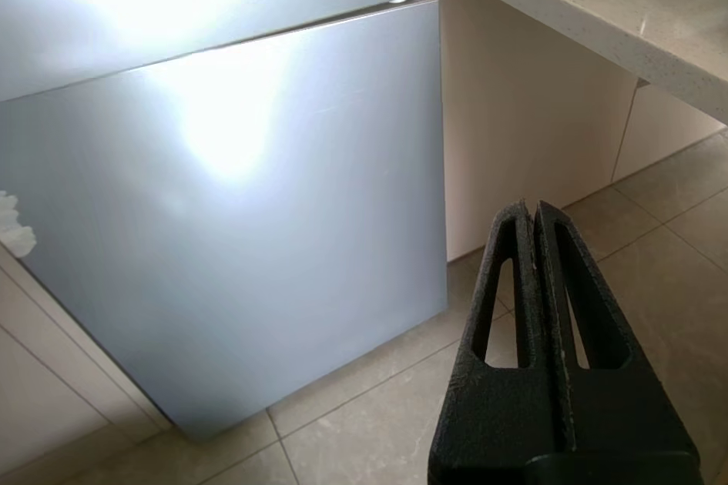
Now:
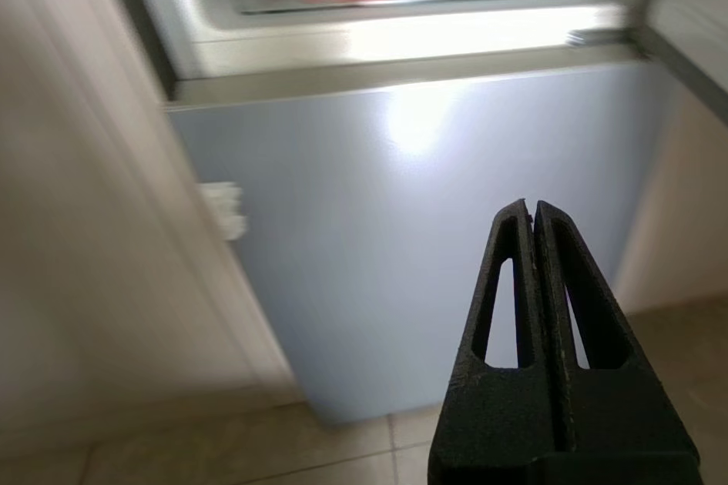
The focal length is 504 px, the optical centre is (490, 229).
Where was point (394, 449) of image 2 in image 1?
[280, 438]
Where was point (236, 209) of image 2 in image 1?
[18, 220]
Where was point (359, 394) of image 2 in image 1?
[227, 394]
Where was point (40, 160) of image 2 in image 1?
out of view
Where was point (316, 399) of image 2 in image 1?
[181, 412]
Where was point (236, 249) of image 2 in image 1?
[32, 266]
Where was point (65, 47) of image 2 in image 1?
out of view
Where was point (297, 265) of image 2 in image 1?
[113, 269]
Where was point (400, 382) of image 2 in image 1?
[268, 369]
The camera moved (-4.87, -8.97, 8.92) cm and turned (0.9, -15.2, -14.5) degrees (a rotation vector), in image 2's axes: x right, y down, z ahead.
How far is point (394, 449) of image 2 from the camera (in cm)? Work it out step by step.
Match in image 1: (280, 438)
Lens distortion: small
With the camera's turn undone = (280, 438) rotated by (-0.9, 15.2, 14.5) degrees = (380, 391)
Shift in y = 391 − 449 = -58 px
Pixels from centre = 391 − 229 = 162 px
Depth = (focal length × move down − pixels from centre × move ahead) ÷ shift = (504 × (-8.97) − 162 × 8.92) ÷ (-58) = (-4520.88 − 1445.04) ÷ (-58) = -5965.92 ÷ (-58) = 102.9 cm
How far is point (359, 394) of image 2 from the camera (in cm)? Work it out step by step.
Match in image 1: (227, 394)
Lens distortion: small
With the camera's turn undone = (227, 394) rotated by (-0.9, 15.2, 14.5) degrees = (348, 337)
Shift in y = 337 − 394 = -57 px
Pixels from centre = 337 − 229 = 108 px
Depth = (focal length × move down − pixels from centre × move ahead) ÷ shift = (504 × (-8.97) − 108 × 8.92) ÷ (-57) = (-4520.88 − 963.36) ÷ (-57) = -5484.24 ÷ (-57) = 96.2 cm
